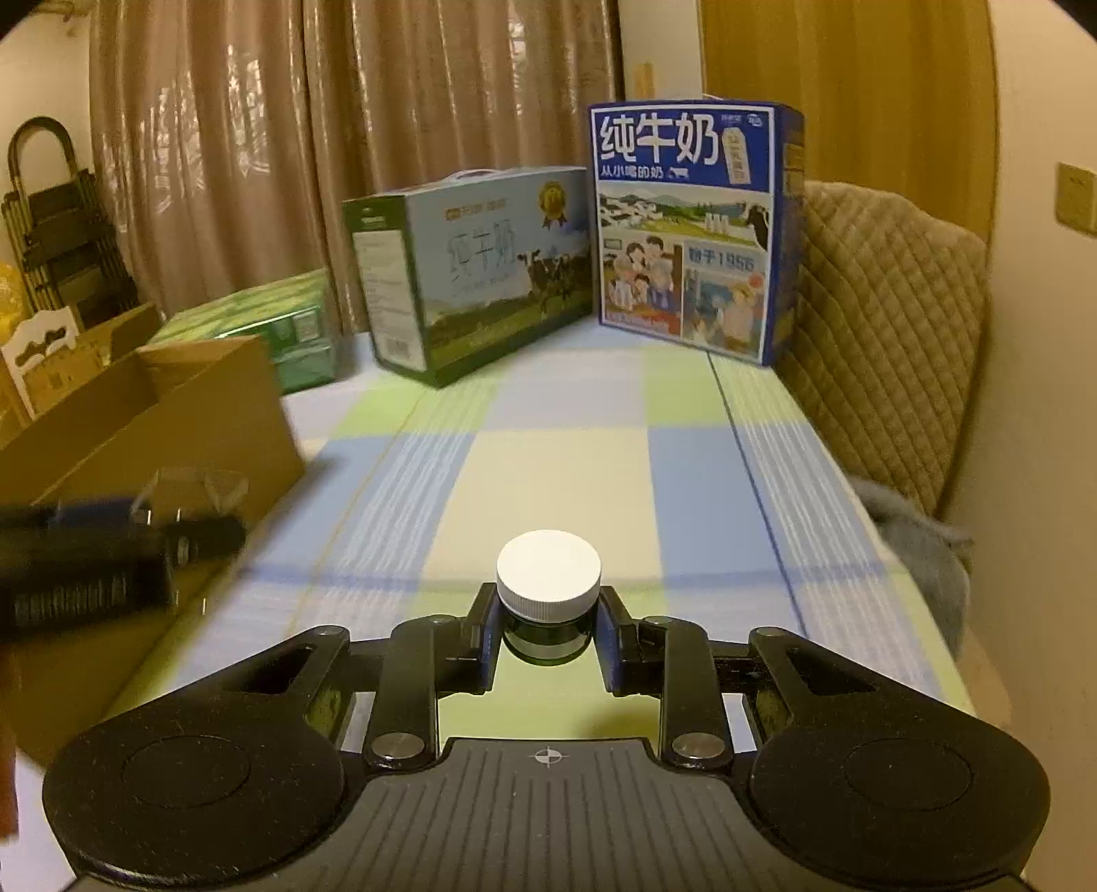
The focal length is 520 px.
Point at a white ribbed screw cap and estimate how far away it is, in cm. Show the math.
Pixel: (546, 571)
Opposite edges: (496, 577), (600, 577)
Size in the image = 600 - 496 = 104 px
Actual size: about 2.6 cm
Distance from the camera = focal length * actual size / size in the image = 520 * 2.6 / 104 = 13.0 cm
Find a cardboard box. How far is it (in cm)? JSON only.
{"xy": [698, 187], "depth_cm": 44.7}
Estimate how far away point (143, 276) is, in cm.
138.0
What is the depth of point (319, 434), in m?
0.464
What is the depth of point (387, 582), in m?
0.306
